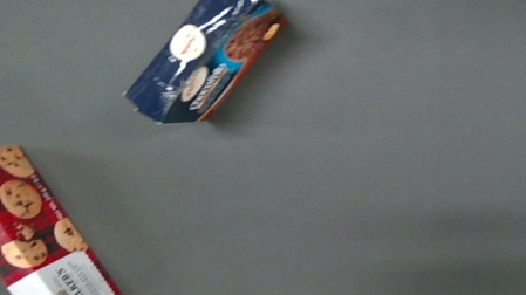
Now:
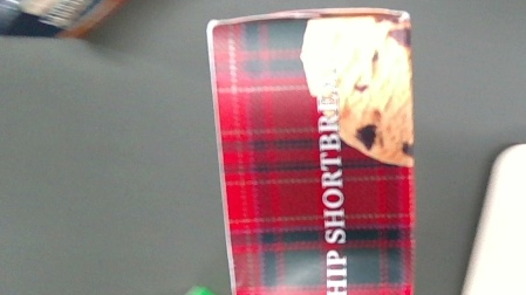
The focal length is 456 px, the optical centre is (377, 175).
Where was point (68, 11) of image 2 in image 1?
[205, 95]
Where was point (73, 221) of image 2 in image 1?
[215, 288]
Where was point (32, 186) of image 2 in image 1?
[178, 262]
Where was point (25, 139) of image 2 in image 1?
[169, 220]
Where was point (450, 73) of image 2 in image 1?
out of view
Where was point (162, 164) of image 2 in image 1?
[288, 219]
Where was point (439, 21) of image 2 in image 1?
[519, 36]
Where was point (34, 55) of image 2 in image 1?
[171, 143]
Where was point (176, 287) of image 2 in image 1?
out of view
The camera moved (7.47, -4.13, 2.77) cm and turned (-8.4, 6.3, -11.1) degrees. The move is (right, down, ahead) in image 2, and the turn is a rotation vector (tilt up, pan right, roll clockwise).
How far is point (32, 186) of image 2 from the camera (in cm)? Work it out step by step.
Same point in image 1: (178, 262)
Lens distortion: small
Without the rotation = (178, 262) rotated by (8.4, -6.3, 11.1) degrees = (111, 151)
Disparity in x = 111 - 32 = 79 px
Pixels from centre = 111 - 377 = -266 px
Depth = (focal length · move right - pixels from centre · move ahead) / disparity = (456 · 7.47 - (-266) · 2.77) / 79 = (3406.32 - (-736.82)) / 79 = 4143.14 / 79 = 52.4 cm
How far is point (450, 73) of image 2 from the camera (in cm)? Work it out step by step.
Same point in image 1: out of view, so can't triangulate
Depth ≈ 49.5 cm
